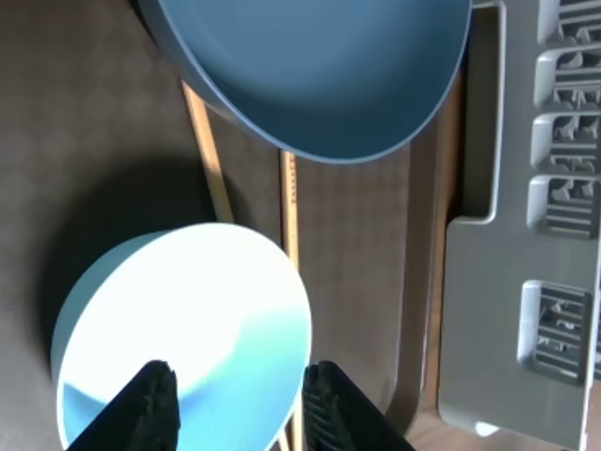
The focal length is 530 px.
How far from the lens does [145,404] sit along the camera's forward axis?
0.08m

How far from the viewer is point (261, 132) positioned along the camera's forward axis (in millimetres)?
206

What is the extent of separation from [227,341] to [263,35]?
0.519 ft

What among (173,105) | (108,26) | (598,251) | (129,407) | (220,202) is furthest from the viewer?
(598,251)

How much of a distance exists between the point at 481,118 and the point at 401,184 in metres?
0.08

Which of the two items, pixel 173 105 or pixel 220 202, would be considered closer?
pixel 173 105

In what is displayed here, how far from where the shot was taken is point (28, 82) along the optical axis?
0.19 meters

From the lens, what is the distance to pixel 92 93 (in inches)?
8.32

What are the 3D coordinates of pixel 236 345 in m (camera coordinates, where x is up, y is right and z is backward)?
(-0.062, -0.033, -0.272)

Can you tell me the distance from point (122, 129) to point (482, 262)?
275mm

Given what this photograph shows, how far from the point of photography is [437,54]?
0.954ft

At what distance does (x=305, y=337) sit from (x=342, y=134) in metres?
0.10

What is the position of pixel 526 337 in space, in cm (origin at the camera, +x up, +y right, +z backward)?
(-7.6, 15.2, -38.5)

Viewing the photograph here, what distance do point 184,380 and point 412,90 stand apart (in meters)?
0.19

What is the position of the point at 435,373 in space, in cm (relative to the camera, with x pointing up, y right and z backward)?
(-11.4, 10.2, -42.8)

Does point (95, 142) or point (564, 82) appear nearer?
point (95, 142)

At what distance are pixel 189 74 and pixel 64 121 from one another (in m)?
0.06

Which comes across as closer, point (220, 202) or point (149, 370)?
point (149, 370)

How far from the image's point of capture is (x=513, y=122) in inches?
14.34

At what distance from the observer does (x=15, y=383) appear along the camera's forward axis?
0.21m

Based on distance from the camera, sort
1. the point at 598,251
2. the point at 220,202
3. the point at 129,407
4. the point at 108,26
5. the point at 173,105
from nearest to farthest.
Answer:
the point at 129,407 < the point at 108,26 < the point at 173,105 < the point at 220,202 < the point at 598,251

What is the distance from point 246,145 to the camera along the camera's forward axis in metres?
0.27

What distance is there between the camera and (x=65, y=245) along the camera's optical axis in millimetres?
213
